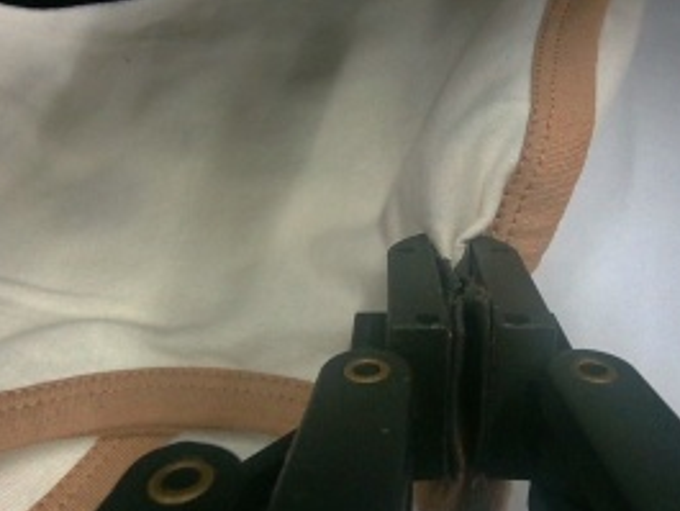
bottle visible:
No
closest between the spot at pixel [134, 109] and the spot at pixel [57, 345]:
The spot at pixel [57, 345]
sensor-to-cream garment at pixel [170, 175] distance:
15.4 cm
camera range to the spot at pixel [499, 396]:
7.6 cm
